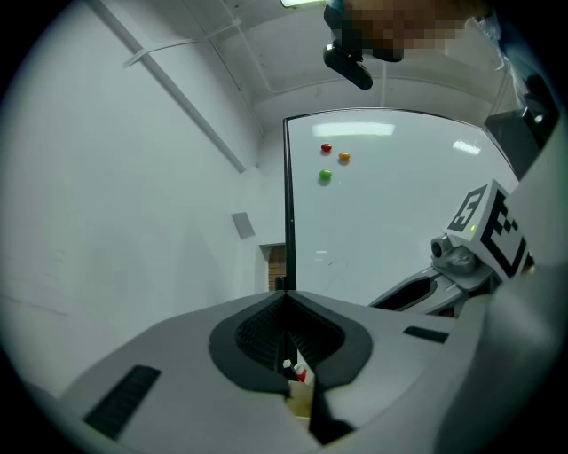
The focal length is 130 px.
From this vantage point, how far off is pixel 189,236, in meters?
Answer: Close to 0.651 meters.
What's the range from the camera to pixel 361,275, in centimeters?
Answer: That's 20.9 centimeters.
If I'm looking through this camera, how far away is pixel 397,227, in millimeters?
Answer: About 215 millimeters from the camera.
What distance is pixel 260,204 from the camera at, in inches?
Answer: Maybe 46.9 inches.
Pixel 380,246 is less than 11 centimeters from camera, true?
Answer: Nope
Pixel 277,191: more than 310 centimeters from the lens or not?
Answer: Nope
